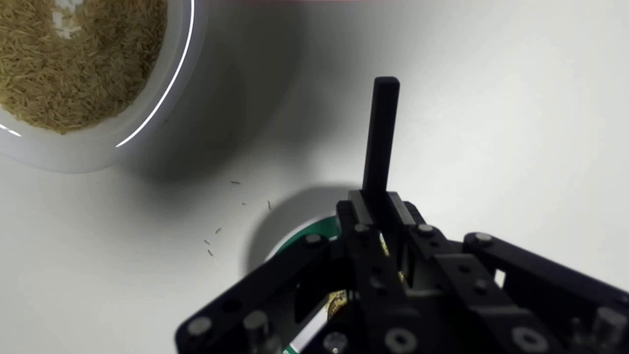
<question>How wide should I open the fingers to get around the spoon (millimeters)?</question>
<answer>Approx. 11 millimetres</answer>
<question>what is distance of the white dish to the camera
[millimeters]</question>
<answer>Approx. 264 millimetres</answer>
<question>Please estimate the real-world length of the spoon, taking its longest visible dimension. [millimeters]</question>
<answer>Approx. 55 millimetres</answer>
